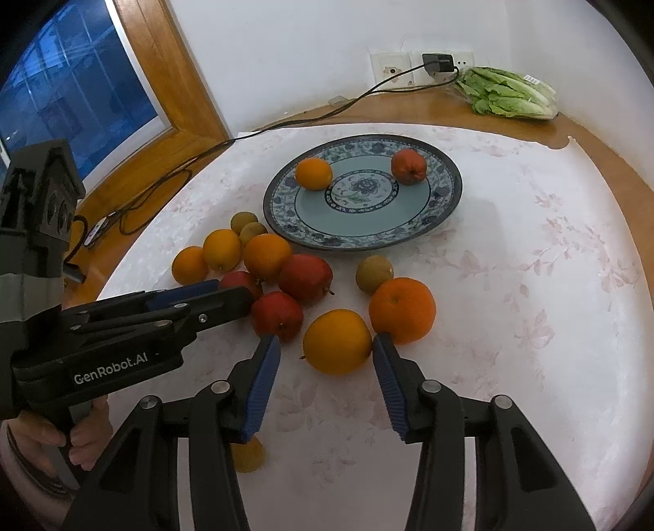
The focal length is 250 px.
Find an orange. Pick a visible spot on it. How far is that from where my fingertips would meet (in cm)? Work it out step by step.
Where the fingertips would meet: at (330, 343), depth: about 12.9 cm
Orange: at (403, 305), depth: about 11.8 cm
Ahead = object depth - fingertip depth = 11.8 - 12.9 = -1.1 cm
Right of the fingertips: about 3.5 cm
Down from the fingertips: about -2.1 cm
Distance = sqrt(ahead^2 + right^2 + down^2) = sqrt((-1.1)^2 + 3.5^2 + (-2.1)^2) = 4.2 cm
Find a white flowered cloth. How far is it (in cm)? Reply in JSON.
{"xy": [532, 271], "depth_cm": 13.4}
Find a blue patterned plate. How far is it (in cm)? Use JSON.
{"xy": [364, 210], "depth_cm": 20.0}
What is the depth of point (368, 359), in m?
0.13
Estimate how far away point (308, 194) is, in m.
0.23
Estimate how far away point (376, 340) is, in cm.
11.1
